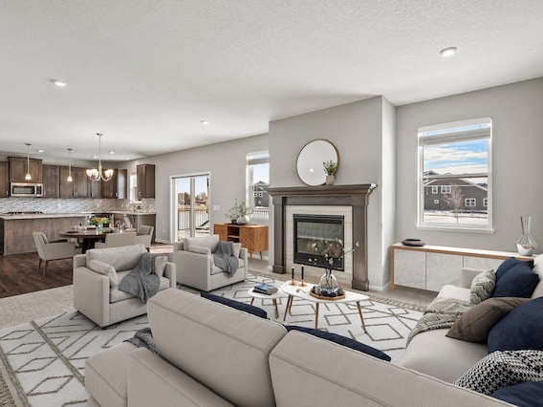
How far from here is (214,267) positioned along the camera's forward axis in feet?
13.7

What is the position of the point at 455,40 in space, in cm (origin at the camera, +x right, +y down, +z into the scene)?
(169, -150, 283)

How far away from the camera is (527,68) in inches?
136

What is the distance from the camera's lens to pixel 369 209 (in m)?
4.47

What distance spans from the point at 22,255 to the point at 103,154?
11.9ft

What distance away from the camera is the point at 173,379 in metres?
1.09

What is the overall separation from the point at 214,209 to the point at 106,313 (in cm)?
479

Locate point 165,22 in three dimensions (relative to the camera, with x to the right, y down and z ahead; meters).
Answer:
(-0.88, -1.50, 2.47)

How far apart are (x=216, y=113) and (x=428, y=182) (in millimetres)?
3510

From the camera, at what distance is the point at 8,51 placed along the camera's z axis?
2873 mm

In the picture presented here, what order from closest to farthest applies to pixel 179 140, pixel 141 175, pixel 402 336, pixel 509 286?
pixel 509 286 < pixel 402 336 < pixel 179 140 < pixel 141 175

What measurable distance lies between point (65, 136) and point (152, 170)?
3014 mm

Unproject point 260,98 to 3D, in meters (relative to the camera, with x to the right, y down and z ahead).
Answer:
(-0.16, -1.51, 4.34)

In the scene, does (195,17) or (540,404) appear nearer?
(540,404)

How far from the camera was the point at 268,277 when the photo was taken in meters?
4.99

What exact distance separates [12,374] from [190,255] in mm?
2284

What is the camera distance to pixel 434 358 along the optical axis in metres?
1.68

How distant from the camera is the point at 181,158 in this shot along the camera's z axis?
8.51 meters

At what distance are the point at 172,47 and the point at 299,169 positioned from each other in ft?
9.31

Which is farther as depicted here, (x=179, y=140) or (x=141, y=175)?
(x=141, y=175)

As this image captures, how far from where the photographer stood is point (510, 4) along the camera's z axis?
233 cm

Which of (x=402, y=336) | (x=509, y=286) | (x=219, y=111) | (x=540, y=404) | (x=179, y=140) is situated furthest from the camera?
(x=179, y=140)
